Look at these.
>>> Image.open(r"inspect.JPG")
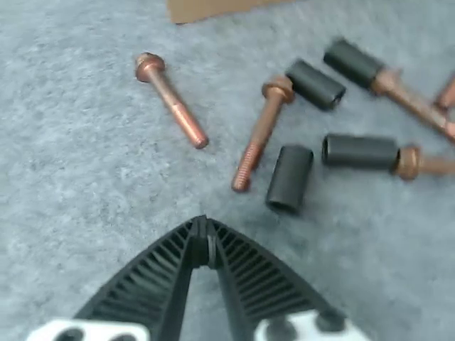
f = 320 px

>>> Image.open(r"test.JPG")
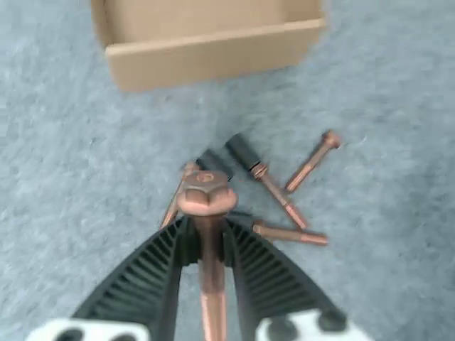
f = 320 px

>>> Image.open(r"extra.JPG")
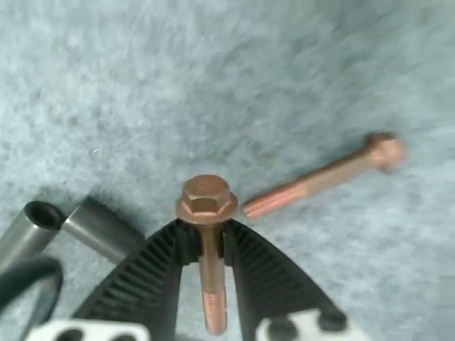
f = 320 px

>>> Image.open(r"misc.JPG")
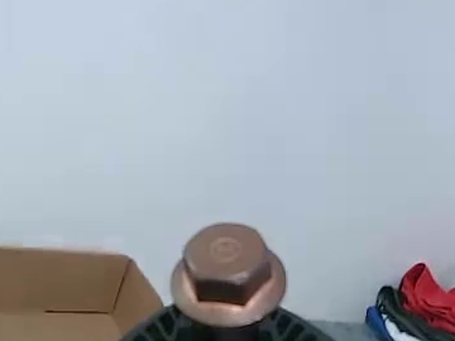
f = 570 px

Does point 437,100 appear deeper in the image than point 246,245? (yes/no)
yes
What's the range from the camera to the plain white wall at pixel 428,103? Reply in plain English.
Relative to the camera, the plain white wall at pixel 428,103 sits at a depth of 67.7 cm.
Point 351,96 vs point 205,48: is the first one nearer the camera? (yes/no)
no
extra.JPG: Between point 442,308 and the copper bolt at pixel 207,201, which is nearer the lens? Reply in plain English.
When the copper bolt at pixel 207,201 and point 442,308 are compared by distance to the camera, the closer is the copper bolt at pixel 207,201.
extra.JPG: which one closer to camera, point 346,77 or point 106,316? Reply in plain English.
Of point 346,77 and point 106,316, the camera is closer to point 106,316.
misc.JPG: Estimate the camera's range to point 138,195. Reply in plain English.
The camera is separated from point 138,195 by 56.9 cm.
